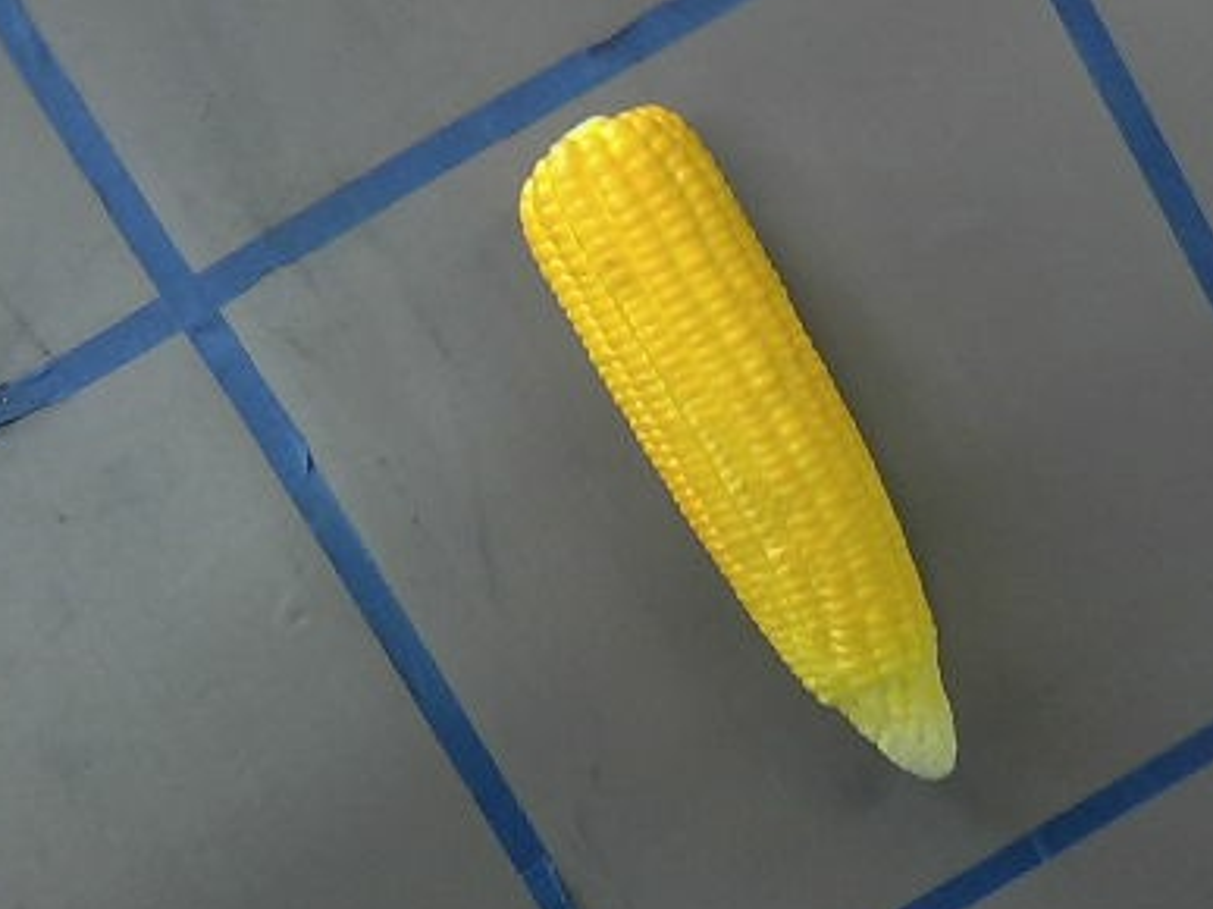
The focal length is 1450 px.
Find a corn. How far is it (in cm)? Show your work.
Position in the image: (644, 246)
Opposite edges: (578, 126), (941, 775)
Apparent span = √((941 − 578)² + (775 − 126)²) = 744 px
True span ≈ 18.5 cm
Distance from the camera = focal length × true span ÷ apparent span = 1450 × 18.5 ÷ 744 = 36.1 cm
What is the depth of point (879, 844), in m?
0.400
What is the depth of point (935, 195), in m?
0.387
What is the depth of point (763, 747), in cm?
39.6
